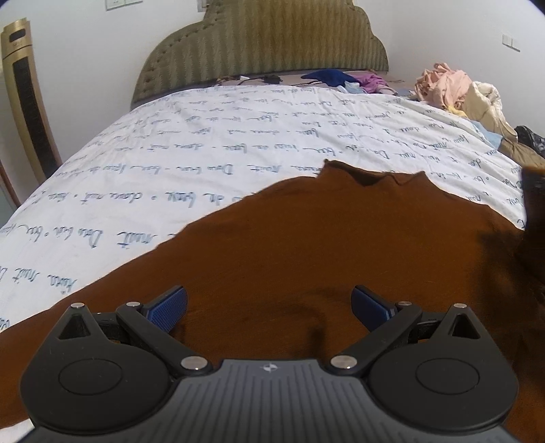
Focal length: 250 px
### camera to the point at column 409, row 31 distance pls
148.0 cm

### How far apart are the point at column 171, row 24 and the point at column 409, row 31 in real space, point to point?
194.8 cm

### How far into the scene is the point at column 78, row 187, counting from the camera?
28.8 cm

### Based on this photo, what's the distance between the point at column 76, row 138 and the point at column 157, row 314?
118.3 cm

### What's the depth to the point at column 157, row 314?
9.9 cm

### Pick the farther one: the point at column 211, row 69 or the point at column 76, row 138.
the point at column 211, row 69

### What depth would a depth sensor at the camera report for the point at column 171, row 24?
82.0 cm

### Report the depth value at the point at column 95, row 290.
18.6 cm

